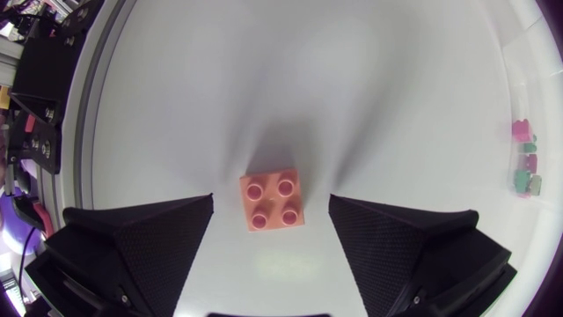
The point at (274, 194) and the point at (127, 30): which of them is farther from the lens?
the point at (127, 30)

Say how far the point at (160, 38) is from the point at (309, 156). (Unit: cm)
14.6 cm

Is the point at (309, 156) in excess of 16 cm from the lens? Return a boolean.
false

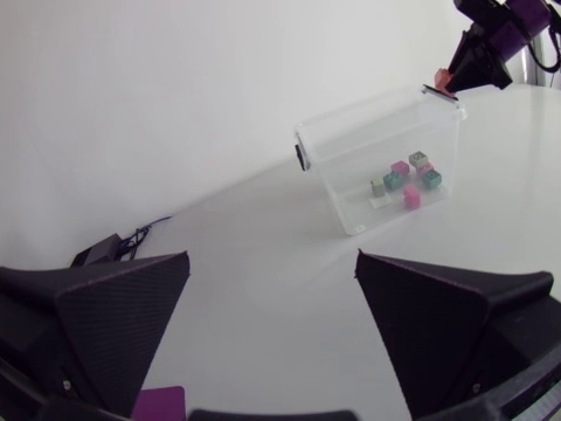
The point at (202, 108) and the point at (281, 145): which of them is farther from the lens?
the point at (281, 145)

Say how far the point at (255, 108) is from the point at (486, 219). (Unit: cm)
62.4 cm

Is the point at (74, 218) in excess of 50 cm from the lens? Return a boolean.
true

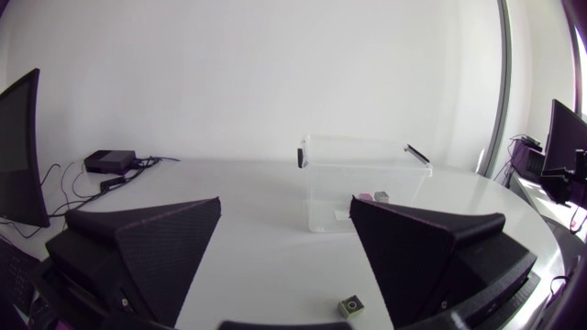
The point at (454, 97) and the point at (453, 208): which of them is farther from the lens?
the point at (454, 97)

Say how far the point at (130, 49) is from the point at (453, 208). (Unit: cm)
130.3 cm

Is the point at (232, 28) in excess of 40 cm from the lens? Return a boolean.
true

